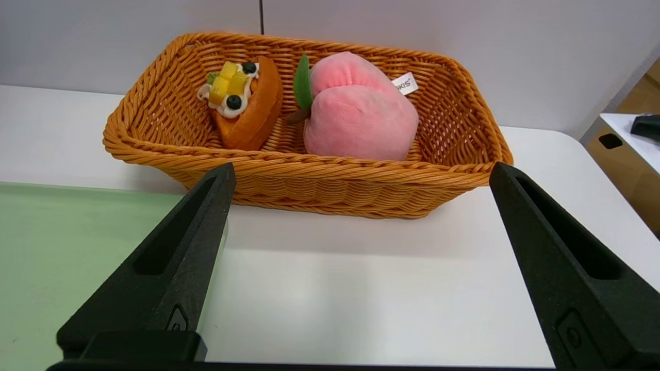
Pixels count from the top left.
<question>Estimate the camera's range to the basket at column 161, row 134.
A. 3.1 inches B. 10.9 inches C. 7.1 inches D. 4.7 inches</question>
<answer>B</answer>
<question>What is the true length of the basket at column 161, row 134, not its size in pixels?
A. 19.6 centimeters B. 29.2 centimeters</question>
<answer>B</answer>
